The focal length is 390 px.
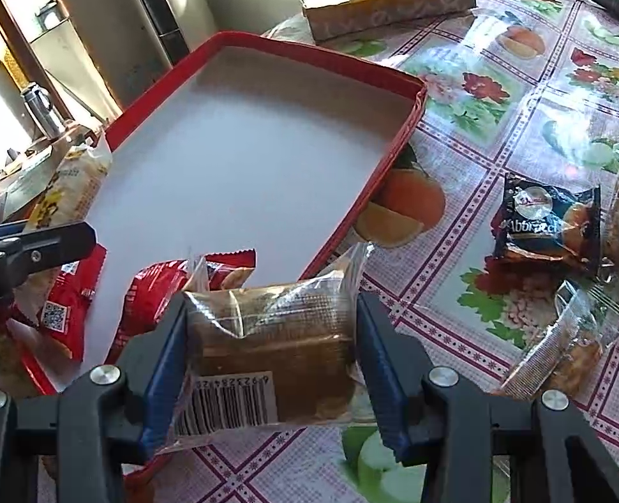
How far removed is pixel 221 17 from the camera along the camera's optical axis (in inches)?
72.29

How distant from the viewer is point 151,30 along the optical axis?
63.19 inches

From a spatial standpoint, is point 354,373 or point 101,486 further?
point 354,373

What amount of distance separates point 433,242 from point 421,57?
0.175 meters

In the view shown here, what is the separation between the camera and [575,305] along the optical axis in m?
0.162

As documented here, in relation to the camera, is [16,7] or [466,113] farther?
[16,7]

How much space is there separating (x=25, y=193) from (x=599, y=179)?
144.9cm

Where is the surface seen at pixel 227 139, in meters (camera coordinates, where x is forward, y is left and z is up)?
(0.269, 0.058, 0.080)

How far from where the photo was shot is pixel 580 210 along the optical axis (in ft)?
0.601

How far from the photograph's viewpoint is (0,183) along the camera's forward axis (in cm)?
143.7

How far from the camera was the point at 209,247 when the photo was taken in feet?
0.748

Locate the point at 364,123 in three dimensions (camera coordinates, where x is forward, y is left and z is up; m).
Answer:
(0.249, -0.037, 0.084)

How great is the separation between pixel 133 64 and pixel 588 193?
2.189 meters

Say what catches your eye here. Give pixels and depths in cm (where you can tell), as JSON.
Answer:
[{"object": "clear-wrapped brown cake", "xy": [276, 347]}, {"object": "dark packet", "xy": [547, 226], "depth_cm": 18.7}]

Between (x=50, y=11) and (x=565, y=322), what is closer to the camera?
(x=565, y=322)

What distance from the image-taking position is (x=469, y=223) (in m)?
0.223

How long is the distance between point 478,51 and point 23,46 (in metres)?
1.951

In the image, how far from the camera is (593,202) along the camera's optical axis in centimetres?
18.4
